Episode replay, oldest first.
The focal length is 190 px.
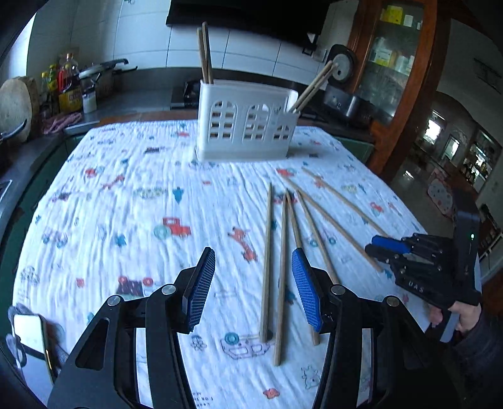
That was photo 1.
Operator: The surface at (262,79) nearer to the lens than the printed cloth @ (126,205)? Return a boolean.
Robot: false
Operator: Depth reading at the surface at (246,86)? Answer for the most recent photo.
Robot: 32.0 cm
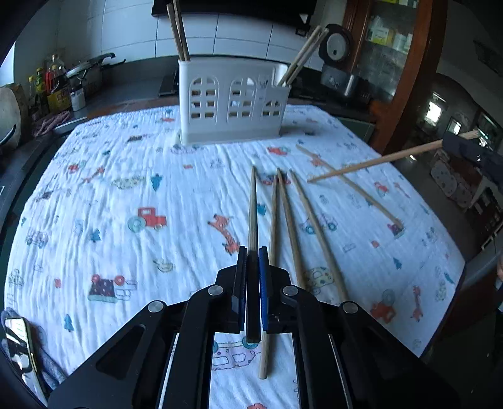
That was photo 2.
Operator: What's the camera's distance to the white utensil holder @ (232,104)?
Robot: 28.0 cm
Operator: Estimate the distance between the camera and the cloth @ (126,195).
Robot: 20.8 cm
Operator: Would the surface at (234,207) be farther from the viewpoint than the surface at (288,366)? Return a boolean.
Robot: true
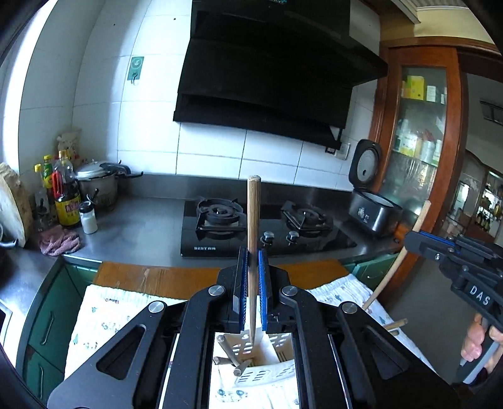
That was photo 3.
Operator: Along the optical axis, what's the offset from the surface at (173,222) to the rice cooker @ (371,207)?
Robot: 15.2 cm
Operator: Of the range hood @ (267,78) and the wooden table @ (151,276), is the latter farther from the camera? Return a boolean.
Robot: false
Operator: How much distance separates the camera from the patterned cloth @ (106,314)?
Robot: 27.7 cm
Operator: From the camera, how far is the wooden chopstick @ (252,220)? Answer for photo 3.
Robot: 11.1 cm
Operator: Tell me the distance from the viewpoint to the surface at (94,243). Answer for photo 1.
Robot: 17.3 cm
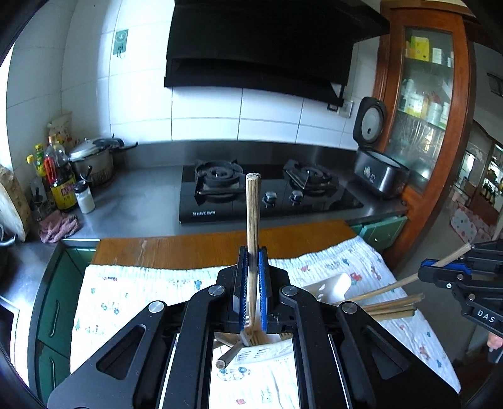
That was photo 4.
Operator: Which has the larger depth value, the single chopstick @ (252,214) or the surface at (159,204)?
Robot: the surface at (159,204)
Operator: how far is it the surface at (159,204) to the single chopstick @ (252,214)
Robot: 59.7 cm
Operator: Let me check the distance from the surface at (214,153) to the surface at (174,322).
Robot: 91.8 cm
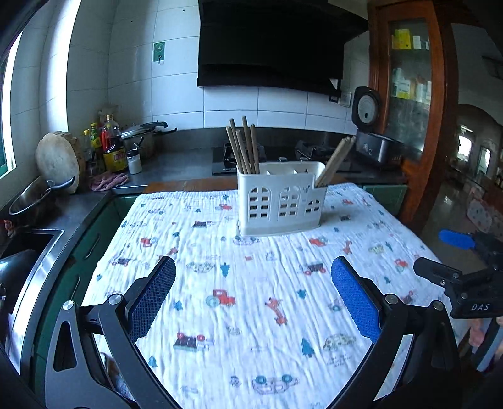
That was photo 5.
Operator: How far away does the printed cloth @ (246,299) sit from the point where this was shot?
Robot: 27.7 cm
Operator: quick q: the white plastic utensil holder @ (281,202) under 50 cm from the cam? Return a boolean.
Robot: true
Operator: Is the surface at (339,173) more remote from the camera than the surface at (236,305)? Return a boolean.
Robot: true
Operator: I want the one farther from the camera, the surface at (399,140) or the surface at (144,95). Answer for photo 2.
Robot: the surface at (399,140)
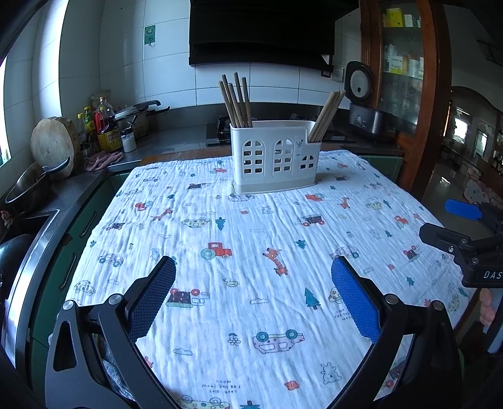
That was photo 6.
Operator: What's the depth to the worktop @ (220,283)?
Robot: 23.5 cm
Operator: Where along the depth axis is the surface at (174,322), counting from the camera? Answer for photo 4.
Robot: 6.5 cm
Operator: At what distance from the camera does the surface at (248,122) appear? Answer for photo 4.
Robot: 90.6 cm
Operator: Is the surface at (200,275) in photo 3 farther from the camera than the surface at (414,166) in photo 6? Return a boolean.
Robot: false
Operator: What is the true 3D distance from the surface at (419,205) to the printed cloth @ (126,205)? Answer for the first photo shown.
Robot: 338.0 cm
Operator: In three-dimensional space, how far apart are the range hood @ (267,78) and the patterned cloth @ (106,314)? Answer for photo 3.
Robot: 101.2 cm
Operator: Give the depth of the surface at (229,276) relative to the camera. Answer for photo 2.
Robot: 9.4 cm
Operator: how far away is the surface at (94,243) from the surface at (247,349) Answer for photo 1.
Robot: 21.0 cm
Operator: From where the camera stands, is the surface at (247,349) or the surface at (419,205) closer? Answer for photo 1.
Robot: the surface at (247,349)
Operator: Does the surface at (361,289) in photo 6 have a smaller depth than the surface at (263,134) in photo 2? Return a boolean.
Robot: true
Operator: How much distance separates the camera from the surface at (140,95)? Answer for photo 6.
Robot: 90.8 cm
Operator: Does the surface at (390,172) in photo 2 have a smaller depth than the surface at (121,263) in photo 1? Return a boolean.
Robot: false
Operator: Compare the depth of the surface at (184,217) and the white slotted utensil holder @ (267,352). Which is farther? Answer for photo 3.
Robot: the surface at (184,217)
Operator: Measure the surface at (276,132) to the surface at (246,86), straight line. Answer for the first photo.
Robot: 11.0 cm
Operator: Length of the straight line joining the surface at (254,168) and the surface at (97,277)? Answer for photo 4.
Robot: 80.0 cm
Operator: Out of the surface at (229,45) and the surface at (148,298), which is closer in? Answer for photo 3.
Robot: the surface at (148,298)
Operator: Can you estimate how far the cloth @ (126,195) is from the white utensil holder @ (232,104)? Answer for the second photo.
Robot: 20.9 cm
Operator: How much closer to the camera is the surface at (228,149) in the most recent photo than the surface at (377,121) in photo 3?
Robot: 37.7 cm
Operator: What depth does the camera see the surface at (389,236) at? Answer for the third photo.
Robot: 92.7 cm
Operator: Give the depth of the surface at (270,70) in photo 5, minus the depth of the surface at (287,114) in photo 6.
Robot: -23.5 cm
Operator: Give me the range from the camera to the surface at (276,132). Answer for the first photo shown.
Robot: 35.5 cm
